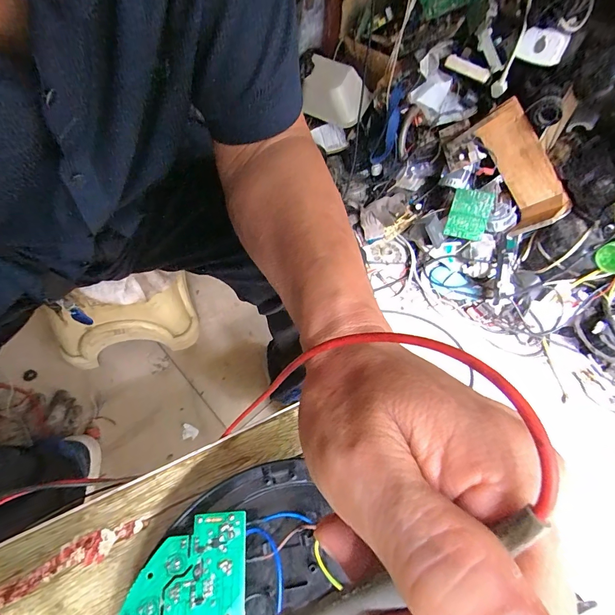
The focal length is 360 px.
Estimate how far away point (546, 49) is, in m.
0.72
